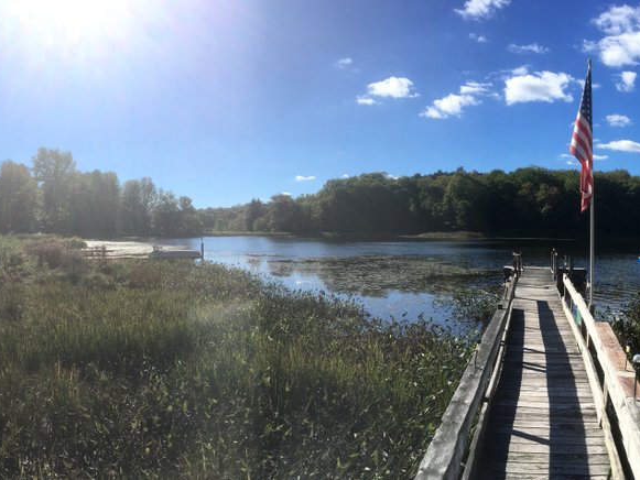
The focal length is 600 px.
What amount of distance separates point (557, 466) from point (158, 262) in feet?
91.4

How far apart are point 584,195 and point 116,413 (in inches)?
334

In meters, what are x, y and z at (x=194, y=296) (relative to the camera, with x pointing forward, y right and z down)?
(16.96, -2.97, 1.48)

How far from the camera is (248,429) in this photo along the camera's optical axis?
6.21 meters

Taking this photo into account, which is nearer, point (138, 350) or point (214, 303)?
point (138, 350)

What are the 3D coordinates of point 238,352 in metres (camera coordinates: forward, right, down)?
(8.35, -0.92, 1.48)

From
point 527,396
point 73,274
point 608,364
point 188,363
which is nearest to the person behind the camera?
point 608,364

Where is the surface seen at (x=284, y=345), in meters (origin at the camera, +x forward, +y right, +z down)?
(9.69, -0.39, 1.63)

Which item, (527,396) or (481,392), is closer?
(481,392)

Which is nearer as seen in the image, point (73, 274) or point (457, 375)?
point (457, 375)

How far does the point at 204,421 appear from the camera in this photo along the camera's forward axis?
635cm

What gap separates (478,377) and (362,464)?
137 cm

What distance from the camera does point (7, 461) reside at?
5.99m

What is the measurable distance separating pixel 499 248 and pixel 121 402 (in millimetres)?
57154

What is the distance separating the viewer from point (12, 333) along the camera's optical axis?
1004 cm

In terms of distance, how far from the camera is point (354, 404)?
7.03m

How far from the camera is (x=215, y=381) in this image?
7.42 metres

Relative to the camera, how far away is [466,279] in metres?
27.9

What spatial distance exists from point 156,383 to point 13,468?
1.69 meters

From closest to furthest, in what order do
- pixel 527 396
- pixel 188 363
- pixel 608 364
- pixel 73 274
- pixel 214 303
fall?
pixel 608 364
pixel 527 396
pixel 188 363
pixel 214 303
pixel 73 274

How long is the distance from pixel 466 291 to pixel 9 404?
707 inches

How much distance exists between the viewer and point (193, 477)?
538 centimetres

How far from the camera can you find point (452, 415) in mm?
4521
